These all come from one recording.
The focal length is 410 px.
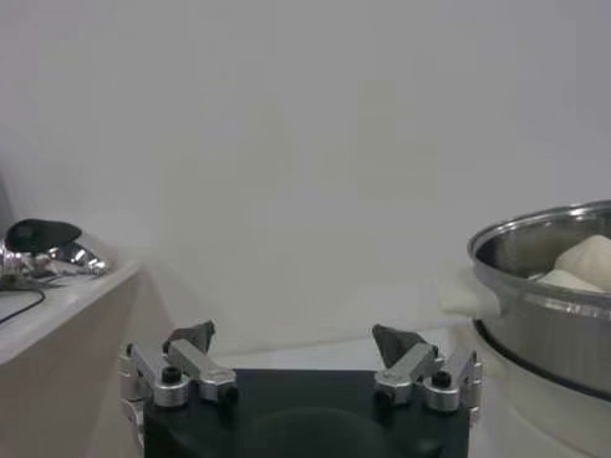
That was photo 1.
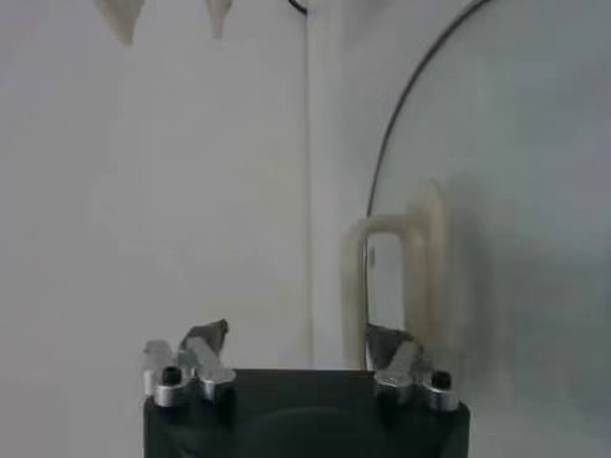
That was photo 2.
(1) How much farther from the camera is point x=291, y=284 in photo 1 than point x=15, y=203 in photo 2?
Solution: 22.5 centimetres.
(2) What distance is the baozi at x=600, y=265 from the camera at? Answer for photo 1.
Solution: 42.2 centimetres.
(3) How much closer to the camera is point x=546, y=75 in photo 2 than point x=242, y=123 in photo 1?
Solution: 50.3 centimetres.
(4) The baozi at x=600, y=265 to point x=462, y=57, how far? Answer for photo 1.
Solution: 37.8 centimetres.
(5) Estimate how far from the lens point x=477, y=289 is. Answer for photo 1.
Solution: 35.4 centimetres.
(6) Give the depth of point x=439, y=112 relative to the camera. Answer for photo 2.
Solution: 24.0 centimetres.
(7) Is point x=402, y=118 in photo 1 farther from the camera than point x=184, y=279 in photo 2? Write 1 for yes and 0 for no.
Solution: 1
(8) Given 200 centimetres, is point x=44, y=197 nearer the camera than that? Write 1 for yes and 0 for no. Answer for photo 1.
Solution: 1
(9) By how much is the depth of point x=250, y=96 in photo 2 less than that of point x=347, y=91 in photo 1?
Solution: 12.7 centimetres.
